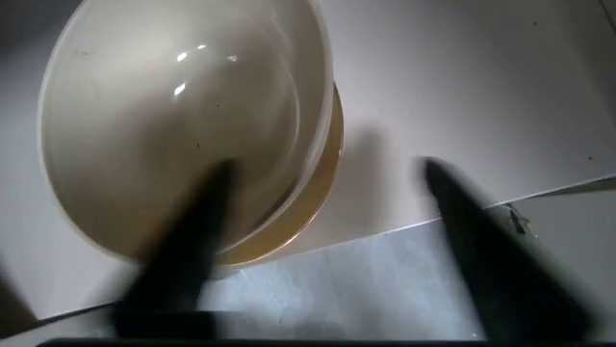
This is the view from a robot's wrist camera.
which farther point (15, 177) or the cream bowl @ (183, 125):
Point (15, 177).
